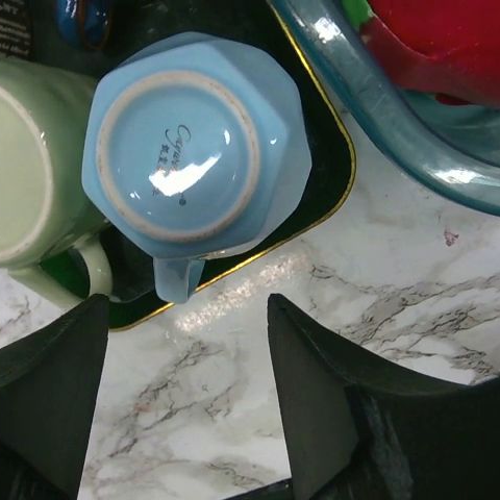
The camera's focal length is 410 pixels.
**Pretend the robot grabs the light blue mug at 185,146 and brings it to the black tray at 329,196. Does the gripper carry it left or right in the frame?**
right

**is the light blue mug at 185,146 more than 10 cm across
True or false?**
false

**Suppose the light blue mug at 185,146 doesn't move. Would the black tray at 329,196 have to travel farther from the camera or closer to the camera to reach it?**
closer

